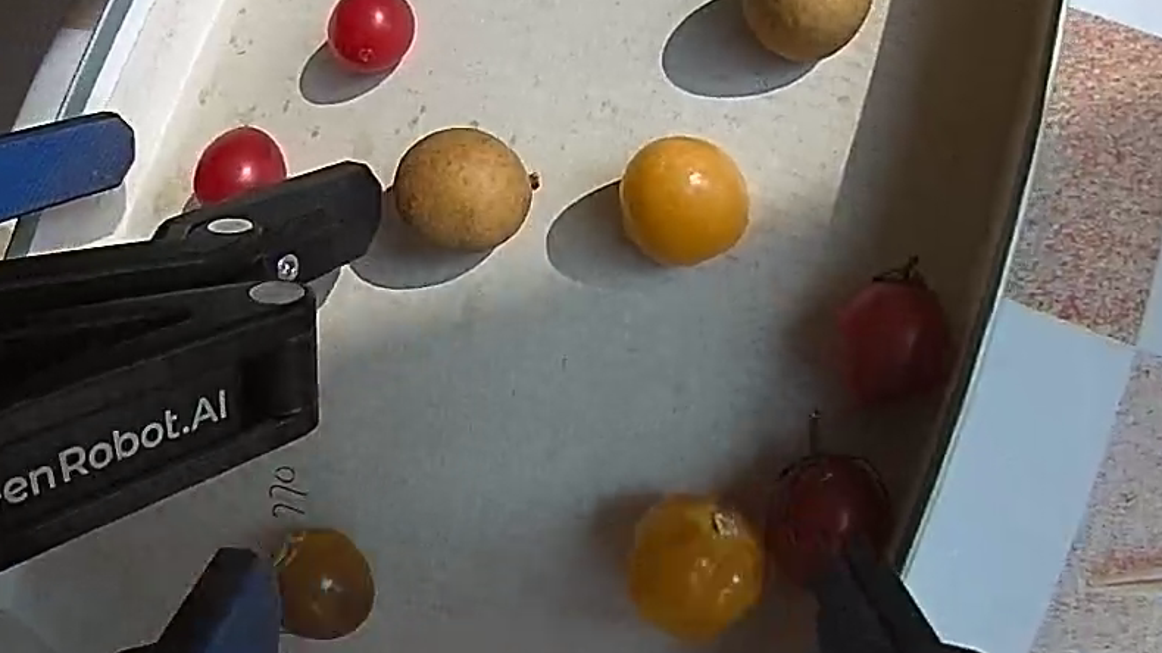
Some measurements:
For the yellow tomato, the width is 2.4 cm.
